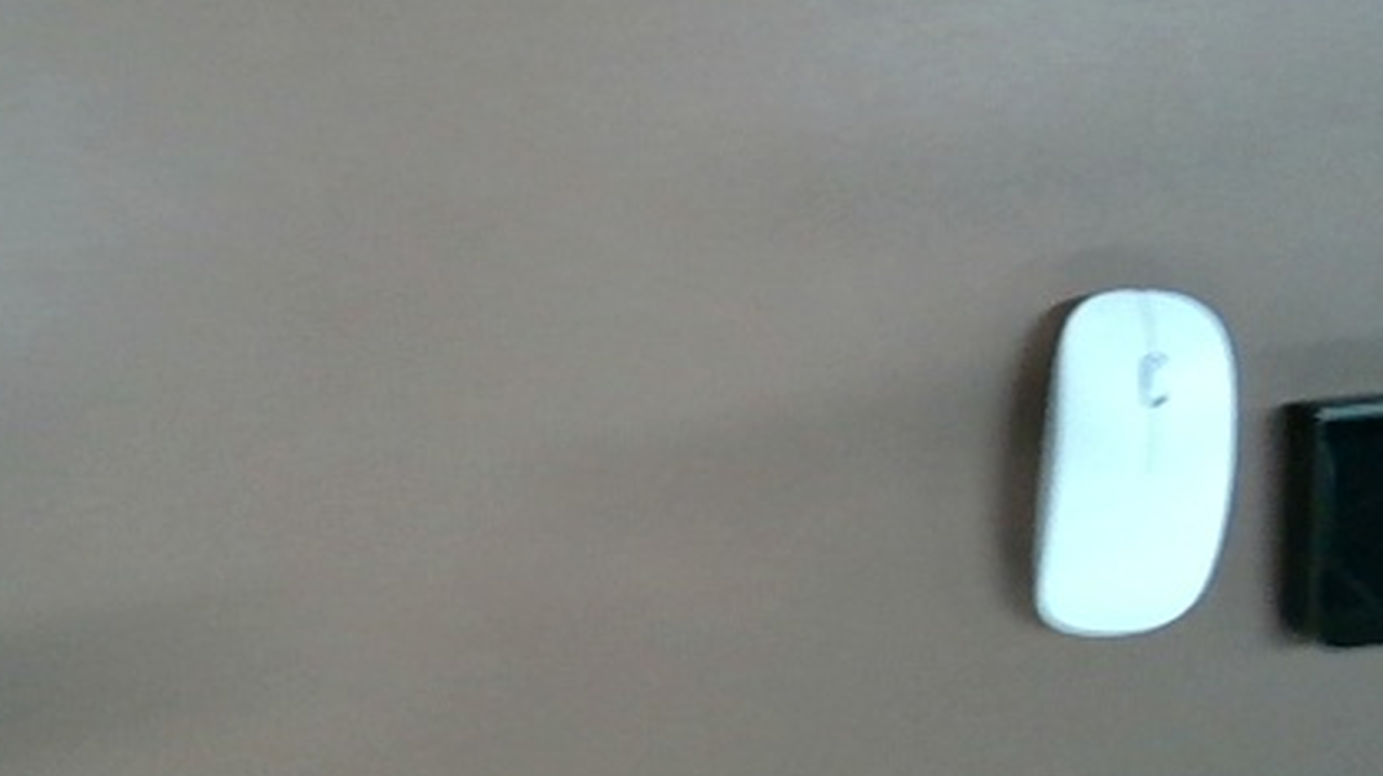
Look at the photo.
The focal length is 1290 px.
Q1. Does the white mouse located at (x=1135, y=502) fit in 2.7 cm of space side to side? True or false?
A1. False.

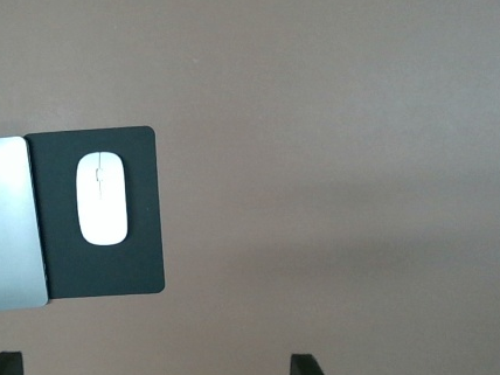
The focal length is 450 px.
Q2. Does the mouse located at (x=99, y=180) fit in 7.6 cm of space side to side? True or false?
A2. True.

